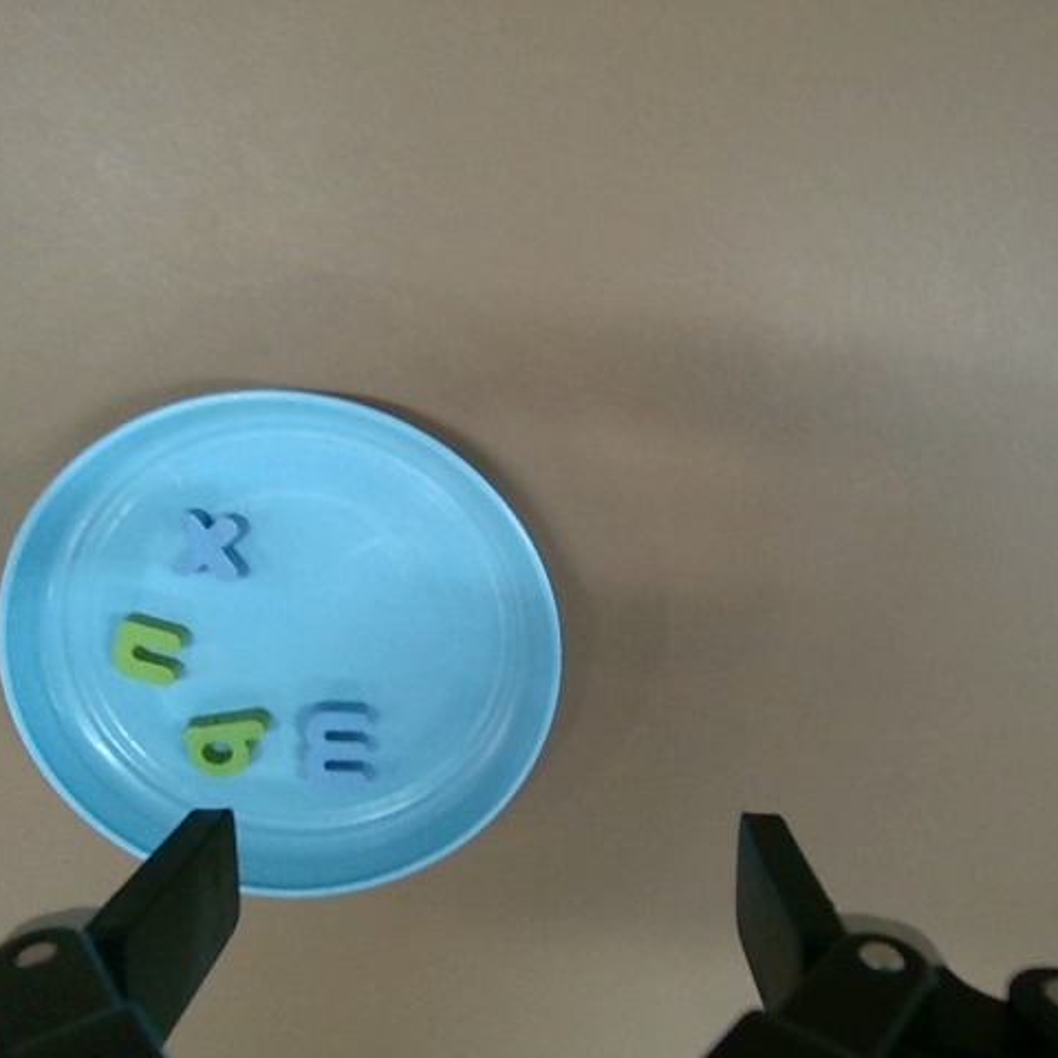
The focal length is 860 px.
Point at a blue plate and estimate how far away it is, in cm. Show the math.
Position in the image: (276, 611)
Edge pixels: (11, 551), (547, 726)
Apparent span = √((547 − 11)² + (726 − 551)²) = 564 px
Physical span ≈ 19.8 cm
Depth = focal length × physical span ÷ apparent span = 860 × 19.8 ÷ 564 = 30.2 cm
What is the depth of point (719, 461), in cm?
33.2
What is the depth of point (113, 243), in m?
0.286
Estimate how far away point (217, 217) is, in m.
0.287
